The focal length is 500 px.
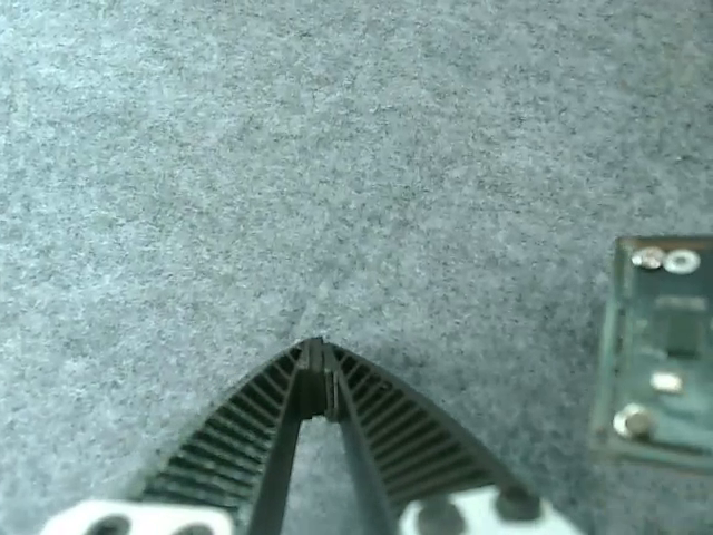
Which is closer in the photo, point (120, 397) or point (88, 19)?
point (120, 397)

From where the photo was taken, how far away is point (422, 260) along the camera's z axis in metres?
0.185

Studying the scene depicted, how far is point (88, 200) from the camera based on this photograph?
0.191 metres

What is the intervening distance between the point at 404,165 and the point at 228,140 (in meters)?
0.072

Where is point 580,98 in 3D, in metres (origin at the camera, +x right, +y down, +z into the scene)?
(0.099, -0.074, 0.222)

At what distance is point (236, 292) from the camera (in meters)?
0.177

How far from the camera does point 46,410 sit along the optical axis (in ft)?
0.517

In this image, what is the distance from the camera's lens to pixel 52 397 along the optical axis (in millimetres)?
160

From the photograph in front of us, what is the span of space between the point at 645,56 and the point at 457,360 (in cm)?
17.7

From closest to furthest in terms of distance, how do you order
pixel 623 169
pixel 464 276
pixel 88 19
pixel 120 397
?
pixel 120 397
pixel 464 276
pixel 623 169
pixel 88 19

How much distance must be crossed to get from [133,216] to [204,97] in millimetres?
62

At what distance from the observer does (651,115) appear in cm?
21.9

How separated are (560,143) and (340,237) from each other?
103 mm

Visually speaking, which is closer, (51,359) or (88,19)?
(51,359)

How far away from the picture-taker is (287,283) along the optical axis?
179 mm

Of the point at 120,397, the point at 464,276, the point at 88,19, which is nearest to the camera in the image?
the point at 120,397

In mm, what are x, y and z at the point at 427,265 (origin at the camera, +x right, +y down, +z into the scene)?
(26, -1, 184)

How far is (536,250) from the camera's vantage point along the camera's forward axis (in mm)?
188

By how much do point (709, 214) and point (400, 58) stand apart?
0.143 meters

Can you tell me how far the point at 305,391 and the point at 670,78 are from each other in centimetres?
22.4

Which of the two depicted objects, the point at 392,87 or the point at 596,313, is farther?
the point at 392,87

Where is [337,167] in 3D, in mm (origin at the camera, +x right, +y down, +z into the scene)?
(-7, -40, 201)

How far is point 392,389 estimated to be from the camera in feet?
0.349
